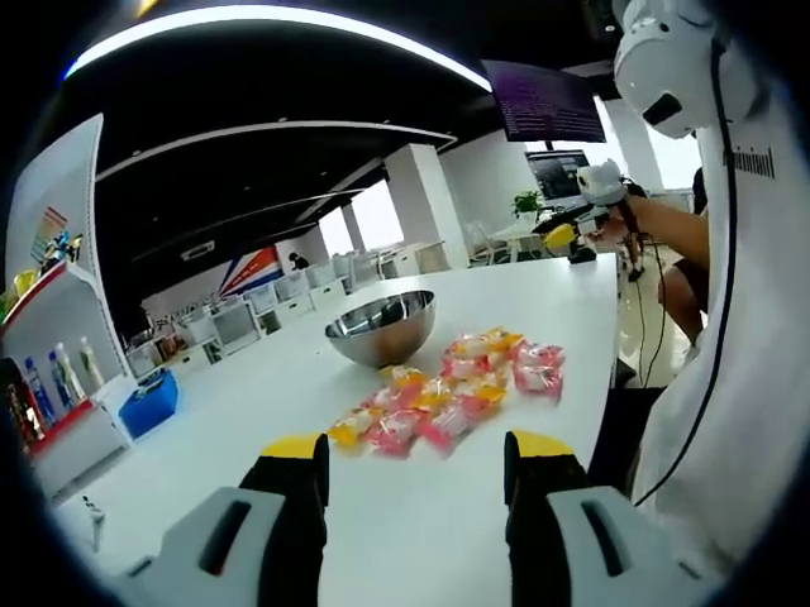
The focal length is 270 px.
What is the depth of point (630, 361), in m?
1.208
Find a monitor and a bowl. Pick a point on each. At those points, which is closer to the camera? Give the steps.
Monitor: pixel (554, 167), depth: about 87.6 cm
Bowl: pixel (384, 331), depth: about 36.6 cm
Comparison: 36.6 < 87.6
Closer: bowl
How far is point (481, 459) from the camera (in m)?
0.205
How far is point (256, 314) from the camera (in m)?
2.125
